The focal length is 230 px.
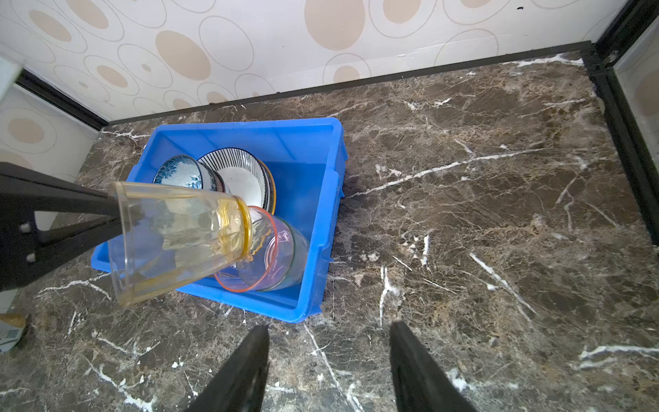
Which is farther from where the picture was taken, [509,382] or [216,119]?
[216,119]

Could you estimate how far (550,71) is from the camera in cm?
35.5

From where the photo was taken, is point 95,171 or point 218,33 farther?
point 95,171

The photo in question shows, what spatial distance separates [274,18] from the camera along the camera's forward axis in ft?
1.342

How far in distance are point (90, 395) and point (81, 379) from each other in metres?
0.037

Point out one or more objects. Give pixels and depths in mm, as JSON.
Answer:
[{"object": "yellow tumbler", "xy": [177, 238], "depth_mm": 158}, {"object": "pink-rimmed tumbler", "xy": [263, 256], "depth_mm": 222}, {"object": "plastic bin", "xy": [314, 249], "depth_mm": 258}, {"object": "blue floral bowl", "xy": [177, 173], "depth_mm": 353}, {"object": "striped-rim plate", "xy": [246, 178], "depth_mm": 399}]

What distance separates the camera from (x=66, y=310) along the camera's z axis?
1.516ft

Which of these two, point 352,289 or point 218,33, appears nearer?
point 352,289

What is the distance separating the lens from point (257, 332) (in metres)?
0.086

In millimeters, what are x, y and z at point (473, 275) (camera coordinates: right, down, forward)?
(180, 85, 290)

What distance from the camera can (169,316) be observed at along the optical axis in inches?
15.42

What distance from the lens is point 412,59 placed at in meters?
0.440

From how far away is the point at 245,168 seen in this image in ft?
1.320

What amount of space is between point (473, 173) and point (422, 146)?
84 mm

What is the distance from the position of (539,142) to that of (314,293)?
363mm

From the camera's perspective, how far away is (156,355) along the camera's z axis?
1.226ft

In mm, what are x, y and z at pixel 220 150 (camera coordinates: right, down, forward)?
(-192, -87, 407)

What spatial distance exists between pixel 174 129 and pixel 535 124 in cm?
57.8
